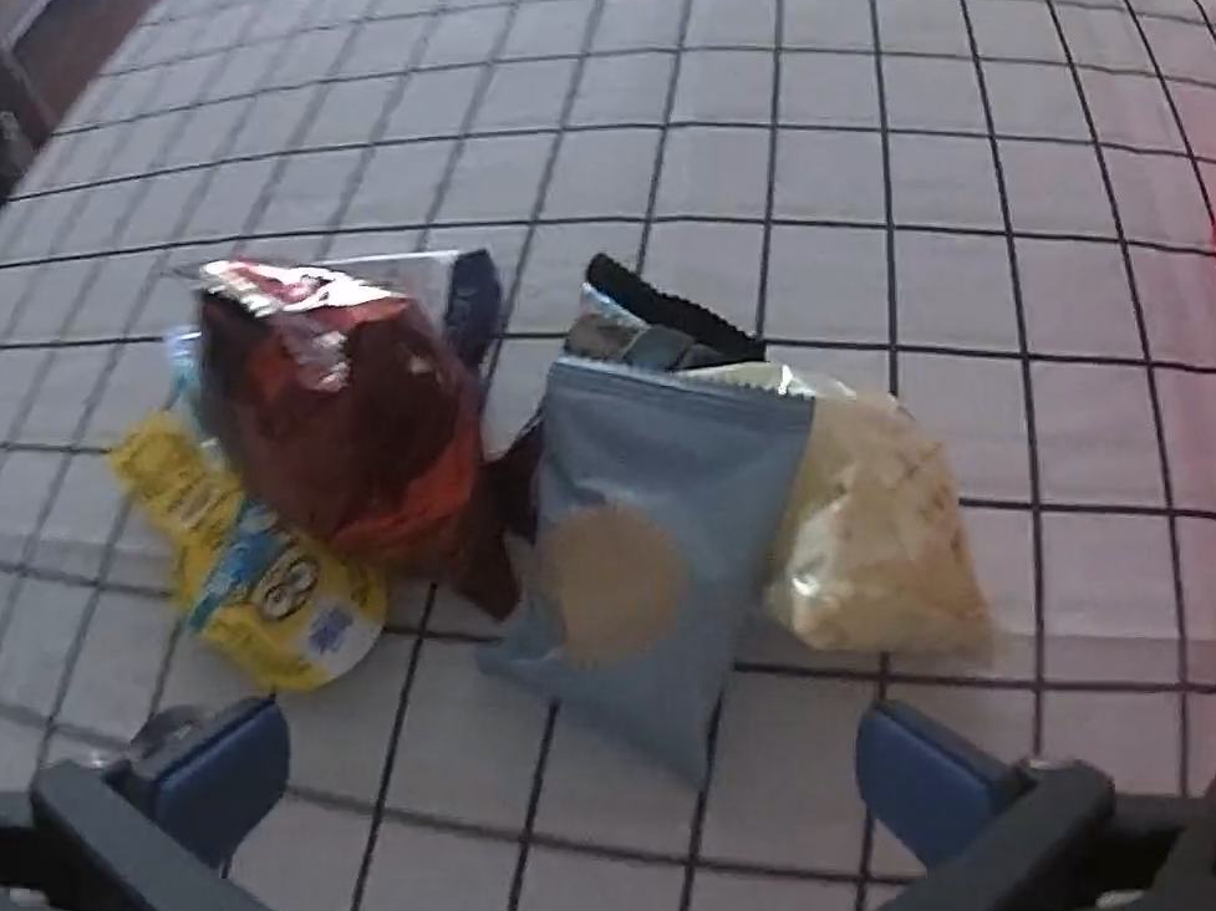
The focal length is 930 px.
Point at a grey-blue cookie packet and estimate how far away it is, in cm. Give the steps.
Location: (649, 554)
Opposite edges: (590, 723), (687, 374)
Apparent span = √((687 - 590)² + (723 - 374)²) = 362 px
Real span ≈ 8.3 cm
Depth = focal length · real span / apparent span = 930 · 8.3 / 362 = 21.3 cm
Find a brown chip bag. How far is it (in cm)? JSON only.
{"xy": [347, 429], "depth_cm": 18.3}
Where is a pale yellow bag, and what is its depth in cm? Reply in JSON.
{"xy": [873, 541], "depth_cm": 17.6}
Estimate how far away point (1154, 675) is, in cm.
19.0
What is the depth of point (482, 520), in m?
0.229
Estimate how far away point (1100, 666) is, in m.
0.195
